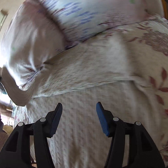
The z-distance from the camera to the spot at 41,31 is 21.4 cm.
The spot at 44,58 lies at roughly 31.0 cm from the camera.
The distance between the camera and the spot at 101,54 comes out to 21.0 cm.
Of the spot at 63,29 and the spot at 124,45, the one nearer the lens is the spot at 124,45.
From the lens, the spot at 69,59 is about 28.1 cm away.
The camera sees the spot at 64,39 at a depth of 29.3 cm.
